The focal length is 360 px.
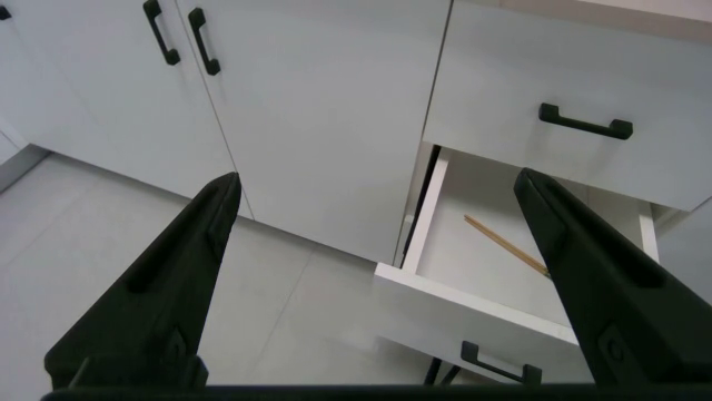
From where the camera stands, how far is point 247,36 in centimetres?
50.9

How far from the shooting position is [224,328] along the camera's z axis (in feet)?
2.998

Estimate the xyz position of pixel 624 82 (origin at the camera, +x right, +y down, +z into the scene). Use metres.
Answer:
(0.296, -0.133, 0.390)

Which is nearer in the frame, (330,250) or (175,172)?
(175,172)

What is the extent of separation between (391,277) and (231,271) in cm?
70.0

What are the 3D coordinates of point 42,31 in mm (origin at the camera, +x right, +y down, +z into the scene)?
(-578, -318, 658)

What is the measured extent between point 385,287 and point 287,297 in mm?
583

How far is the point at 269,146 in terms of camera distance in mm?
678

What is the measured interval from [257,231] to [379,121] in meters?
0.649

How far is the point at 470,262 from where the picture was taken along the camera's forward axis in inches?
24.85

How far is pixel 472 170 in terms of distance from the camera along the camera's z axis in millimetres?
736

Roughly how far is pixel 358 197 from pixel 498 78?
0.350 metres

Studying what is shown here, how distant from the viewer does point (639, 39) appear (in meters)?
0.353

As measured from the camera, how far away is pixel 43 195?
1.136 metres

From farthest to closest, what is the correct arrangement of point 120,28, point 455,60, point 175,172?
point 175,172 > point 120,28 > point 455,60

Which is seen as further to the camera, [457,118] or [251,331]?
[251,331]

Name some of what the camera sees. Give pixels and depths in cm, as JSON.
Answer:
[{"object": "drawer", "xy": [502, 312], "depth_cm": 39.9}]

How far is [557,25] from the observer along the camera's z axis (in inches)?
14.42
